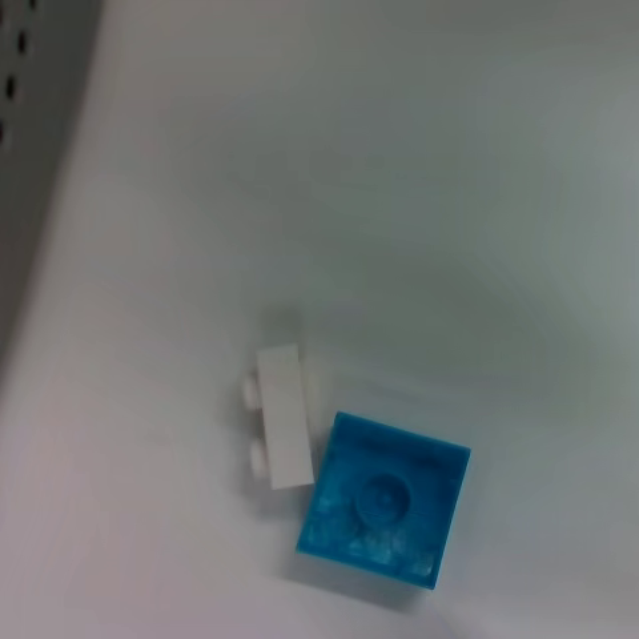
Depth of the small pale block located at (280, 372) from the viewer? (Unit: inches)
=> About 7.1 in
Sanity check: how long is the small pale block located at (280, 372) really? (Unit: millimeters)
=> About 31 mm
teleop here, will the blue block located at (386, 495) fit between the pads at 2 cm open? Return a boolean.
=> False
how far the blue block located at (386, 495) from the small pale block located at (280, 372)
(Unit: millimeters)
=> About 36 mm
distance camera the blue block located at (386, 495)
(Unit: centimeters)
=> About 17.9 cm
